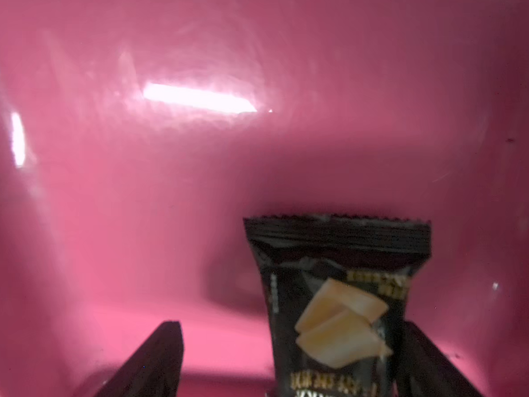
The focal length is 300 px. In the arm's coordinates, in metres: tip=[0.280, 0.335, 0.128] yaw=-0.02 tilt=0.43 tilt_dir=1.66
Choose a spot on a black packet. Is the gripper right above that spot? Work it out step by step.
Black packet: pixel (337, 310)
Where the gripper would land: (286, 336)
Error right in the picture ~ 0.015 m
Error up in the picture ~ 0.014 m
Picture right, in the arm's axes = (cos(yaw), sin(yaw)) = (cos(-0.02), sin(-0.02)) = (1.000, -0.020)
Picture up, in the arm's axes = (-sin(yaw), cos(yaw)) = (0.020, 1.000)
Move = error right * picture right + error up * picture up = 0.015 * (1.000, -0.020) + 0.014 * (0.020, 1.000) = (0.015, 0.014) m
Goal = tip + move = (0.280, 0.335) + (0.015, 0.014) = (0.295, 0.349) m
Distance to move = sqrt(0.015**2 + 0.014**2) = 0.021 m
Lined up (within 0.02 m)? 0.021 >= 0.02, so no
